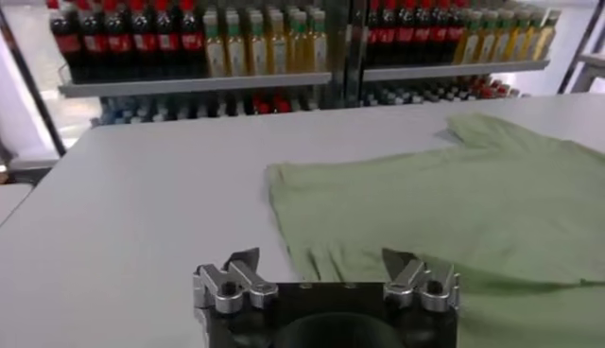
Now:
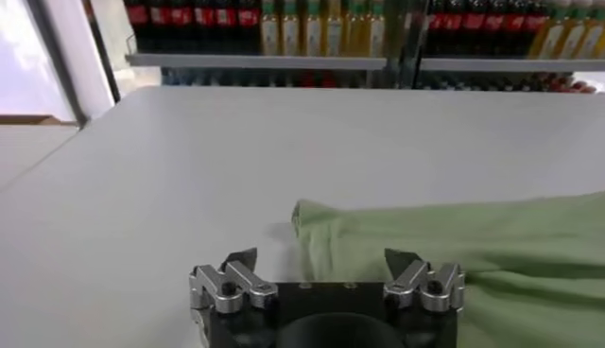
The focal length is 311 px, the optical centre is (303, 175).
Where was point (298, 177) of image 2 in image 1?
[273, 209]
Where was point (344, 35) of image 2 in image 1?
[289, 53]
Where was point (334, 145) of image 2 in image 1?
[301, 172]
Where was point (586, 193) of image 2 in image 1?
[518, 192]
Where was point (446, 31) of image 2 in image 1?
[382, 44]
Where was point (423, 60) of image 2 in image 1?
[365, 71]
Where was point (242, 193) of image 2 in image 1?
[222, 234]
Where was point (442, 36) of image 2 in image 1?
[379, 49]
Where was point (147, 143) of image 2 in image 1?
[112, 191]
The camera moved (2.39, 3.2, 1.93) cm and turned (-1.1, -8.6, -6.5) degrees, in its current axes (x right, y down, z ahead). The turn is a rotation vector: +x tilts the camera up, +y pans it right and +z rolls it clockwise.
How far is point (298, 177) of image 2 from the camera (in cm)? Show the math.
In image 1: (273, 209)
Lens distortion: small
Without the rotation = (273, 209) rotated by (1.1, 8.6, 6.5) degrees = (316, 202)
Disparity in y = 202 − 177 = 25 px
Pixels from centre = 202 − 175 = 27 px
Depth = (focal length × move down − pixels from centre × move ahead) ÷ disparity = (311 × 3.2 − 27 × 1.93) ÷ 25 = (995.2 − 52.11) ÷ 25 = 943.09 ÷ 25 = 37.7 cm
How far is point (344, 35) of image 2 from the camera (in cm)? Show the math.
In image 1: (289, 53)
Lens distortion: small
Without the rotation = (289, 53) rotated by (1.1, 8.6, 6.5) degrees = (350, 47)
Disparity in y = 47 − 35 = 12 px
Pixels from centre = 47 − 175 = -128 px
Depth = (focal length × move down − pixels from centre × move ahead) ÷ disparity = (311 × 3.2 − (-128) × 1.93) ÷ 12 = (995.2 − (-247.04)) ÷ 12 = 1242.24 ÷ 12 = 103.5 cm
